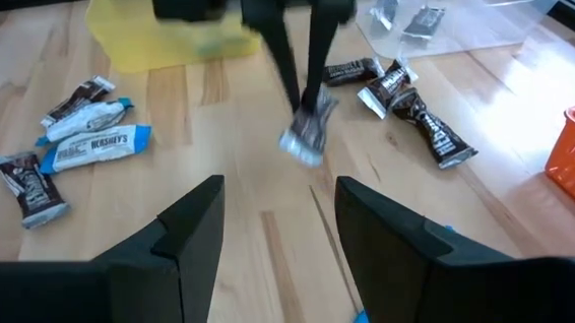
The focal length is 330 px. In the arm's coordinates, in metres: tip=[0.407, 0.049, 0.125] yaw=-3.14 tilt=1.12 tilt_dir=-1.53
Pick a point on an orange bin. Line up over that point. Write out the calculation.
Orange bin: pixel (564, 169)
Where the gripper would land: (291, 313)
Error right in the picture ≈ 0.206 m
Error up in the picture ≈ 0.088 m
Picture right, in the arm's axes = (cos(yaw), sin(yaw)) = (cos(-3.14), sin(-3.14)) = (-1.000, -0.002)
Picture up, in the arm's axes = (-sin(yaw), cos(yaw)) = (0.002, -1.000)
Move = error right × picture right + error up × picture up = 0.206 × (-1.000, -0.002) + 0.088 × (0.002, -1.000) = (-0.206, -0.088) m
Target = tip + move = (0.407, 0.049) + (-0.206, -0.088) = (0.201, -0.039) m
Distance to move = √((-0.206)² + (-0.088)²) = 0.224 m
Lined up already (within 0.02 m)? 0.224 ≥ 0.02, so no
